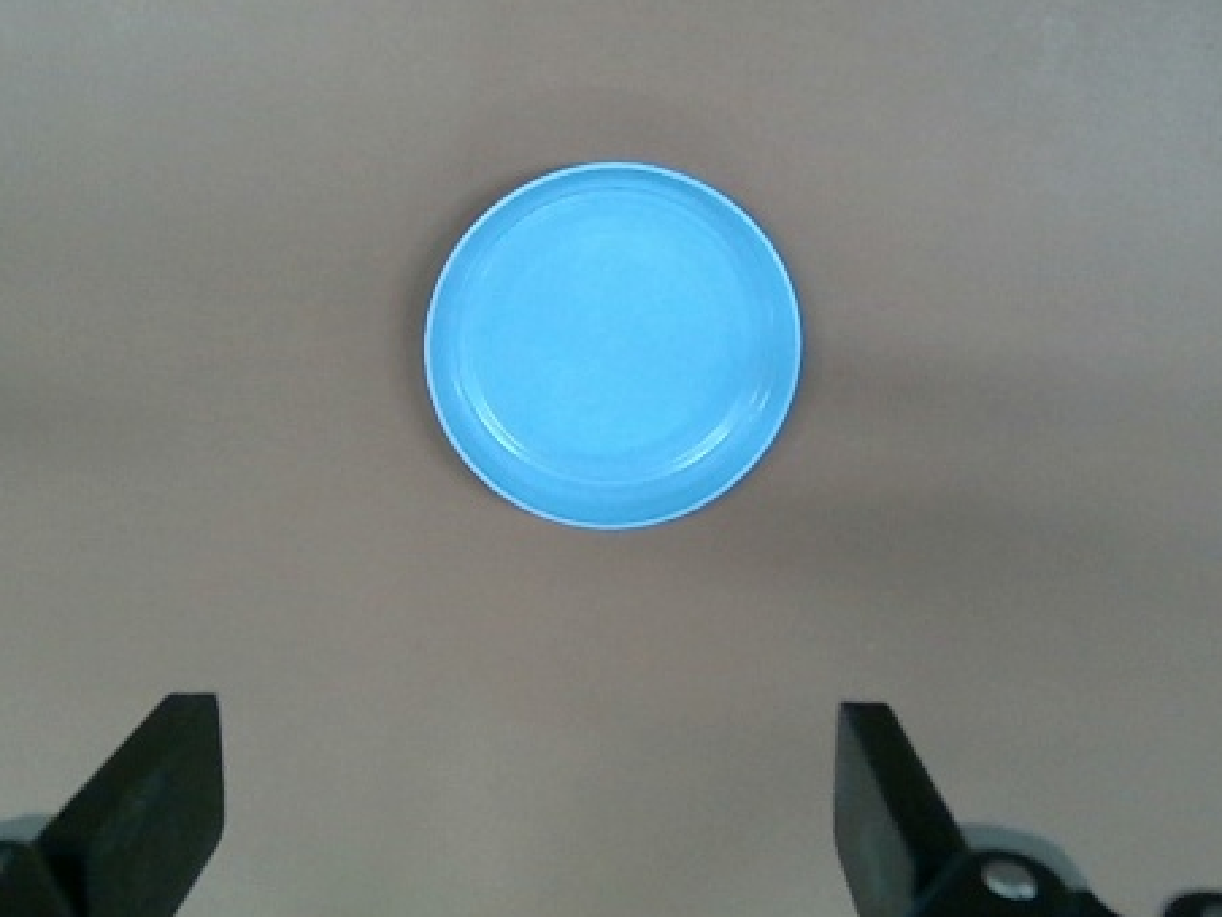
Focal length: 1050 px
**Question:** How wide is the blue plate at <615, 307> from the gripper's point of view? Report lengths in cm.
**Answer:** Approximately 19.6 centimetres.

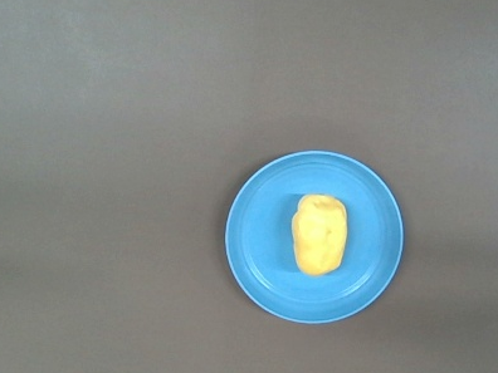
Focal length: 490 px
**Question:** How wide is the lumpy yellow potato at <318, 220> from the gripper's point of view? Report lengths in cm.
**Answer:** Approximately 5.6 centimetres.

